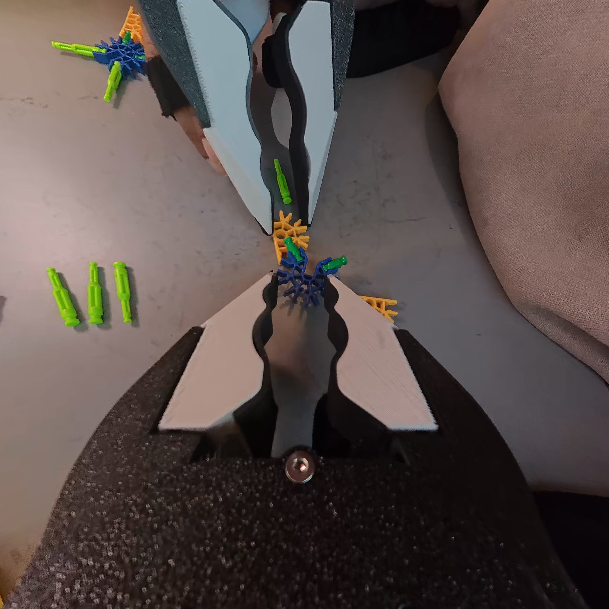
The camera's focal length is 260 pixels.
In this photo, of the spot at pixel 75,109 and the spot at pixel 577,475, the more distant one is the spot at pixel 75,109.
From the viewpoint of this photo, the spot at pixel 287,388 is 0.148 meters away.
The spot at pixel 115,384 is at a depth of 0.137 meters.
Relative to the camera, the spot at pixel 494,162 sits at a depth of 0.176 meters.
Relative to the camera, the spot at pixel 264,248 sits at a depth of 0.172 meters.
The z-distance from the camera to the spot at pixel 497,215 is 0.178 meters.
